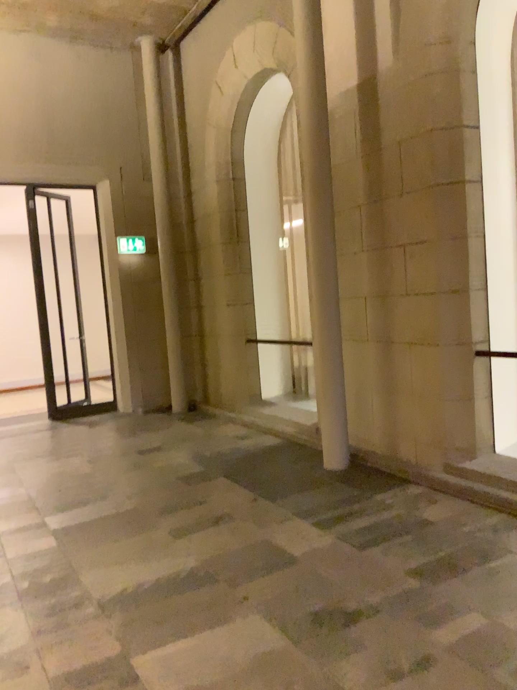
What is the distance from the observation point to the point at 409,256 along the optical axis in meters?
4.45

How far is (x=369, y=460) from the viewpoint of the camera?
4.99m

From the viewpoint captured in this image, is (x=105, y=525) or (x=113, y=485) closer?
(x=105, y=525)

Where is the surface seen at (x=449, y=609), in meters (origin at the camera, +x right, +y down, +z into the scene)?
(0.86, 1.22, 2.57)

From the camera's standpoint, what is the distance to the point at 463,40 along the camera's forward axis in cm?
403

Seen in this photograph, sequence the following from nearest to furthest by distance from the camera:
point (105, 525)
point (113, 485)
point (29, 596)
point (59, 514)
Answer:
point (29, 596) < point (105, 525) < point (59, 514) < point (113, 485)

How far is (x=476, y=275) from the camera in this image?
4.20 m

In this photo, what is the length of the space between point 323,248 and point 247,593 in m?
2.69

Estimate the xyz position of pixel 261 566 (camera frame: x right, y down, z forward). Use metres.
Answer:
(0.02, 1.24, 3.12)

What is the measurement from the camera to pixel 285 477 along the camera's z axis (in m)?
4.60

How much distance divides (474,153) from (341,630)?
335cm

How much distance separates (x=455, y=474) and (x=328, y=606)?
187 centimetres

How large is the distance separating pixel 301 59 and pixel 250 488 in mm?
3325

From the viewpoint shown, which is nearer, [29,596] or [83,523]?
[29,596]

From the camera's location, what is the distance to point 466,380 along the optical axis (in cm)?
425

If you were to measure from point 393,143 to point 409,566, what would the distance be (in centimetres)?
308

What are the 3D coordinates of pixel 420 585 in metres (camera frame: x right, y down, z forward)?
(0.79, 1.21, 2.80)

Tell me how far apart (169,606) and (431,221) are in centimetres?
311

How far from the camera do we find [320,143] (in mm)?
4539

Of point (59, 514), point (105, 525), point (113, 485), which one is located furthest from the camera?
point (113, 485)

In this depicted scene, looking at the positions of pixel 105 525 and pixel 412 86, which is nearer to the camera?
pixel 105 525

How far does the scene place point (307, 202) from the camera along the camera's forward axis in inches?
177

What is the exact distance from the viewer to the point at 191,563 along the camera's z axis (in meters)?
3.21
